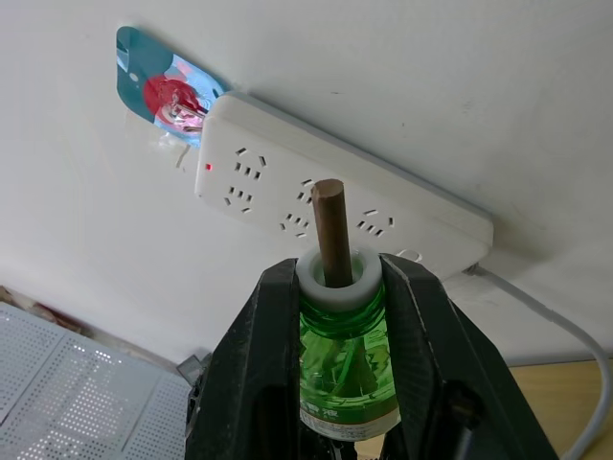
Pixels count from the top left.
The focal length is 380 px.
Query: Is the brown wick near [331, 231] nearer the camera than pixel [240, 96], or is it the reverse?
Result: The brown wick near [331, 231] is closer.
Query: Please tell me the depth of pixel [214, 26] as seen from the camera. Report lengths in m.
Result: The depth is 0.199 m.
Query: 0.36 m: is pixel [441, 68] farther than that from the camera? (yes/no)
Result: no
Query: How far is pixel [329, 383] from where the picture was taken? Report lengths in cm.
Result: 9.9 cm.
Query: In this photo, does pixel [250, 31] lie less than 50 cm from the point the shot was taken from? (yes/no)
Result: yes
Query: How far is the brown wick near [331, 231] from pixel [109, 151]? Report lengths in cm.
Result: Approximately 31.4 cm.
